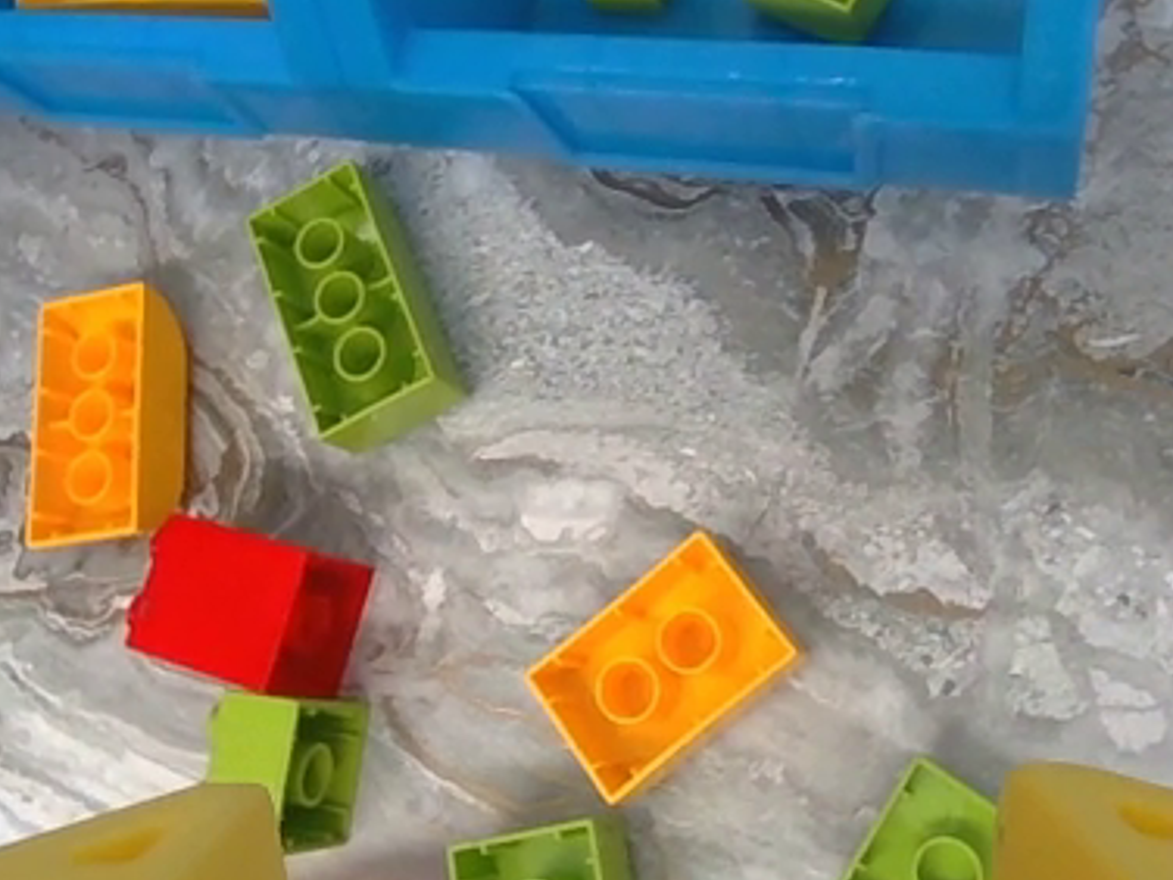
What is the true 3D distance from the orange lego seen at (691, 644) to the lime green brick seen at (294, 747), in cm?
About 8.9 cm
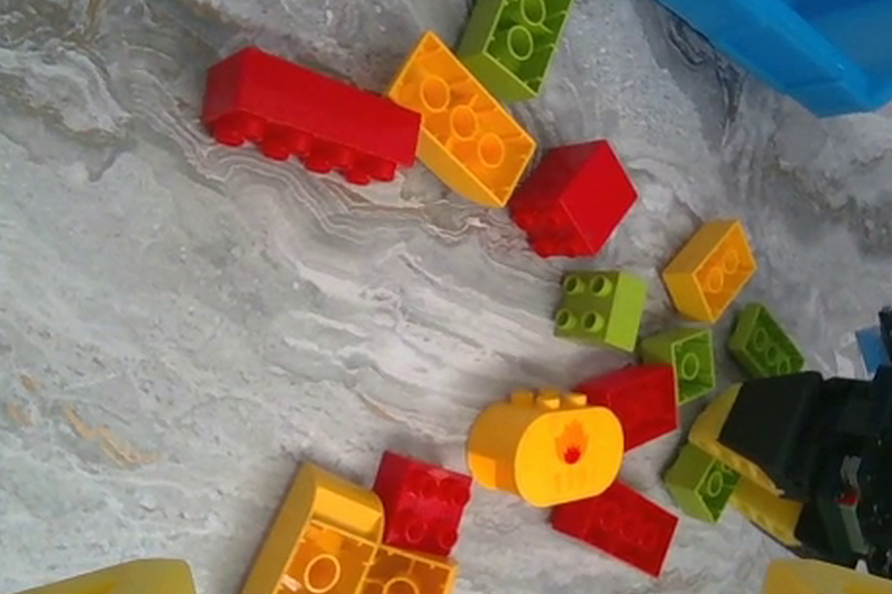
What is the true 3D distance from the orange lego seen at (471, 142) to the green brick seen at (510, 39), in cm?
About 4.9 cm
